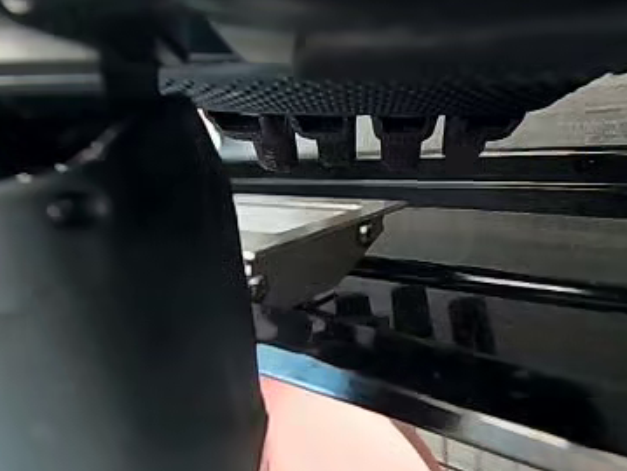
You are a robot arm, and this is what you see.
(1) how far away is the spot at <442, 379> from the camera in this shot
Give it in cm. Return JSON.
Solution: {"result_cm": 8.3}
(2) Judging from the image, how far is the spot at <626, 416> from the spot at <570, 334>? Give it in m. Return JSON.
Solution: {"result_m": 0.022}
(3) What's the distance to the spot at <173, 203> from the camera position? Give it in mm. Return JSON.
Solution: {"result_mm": 55}
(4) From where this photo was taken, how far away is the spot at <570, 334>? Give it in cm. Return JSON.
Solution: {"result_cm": 8.8}
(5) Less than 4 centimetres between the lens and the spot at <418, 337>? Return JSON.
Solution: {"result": false}
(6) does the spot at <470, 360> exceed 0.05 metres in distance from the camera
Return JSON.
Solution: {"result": true}
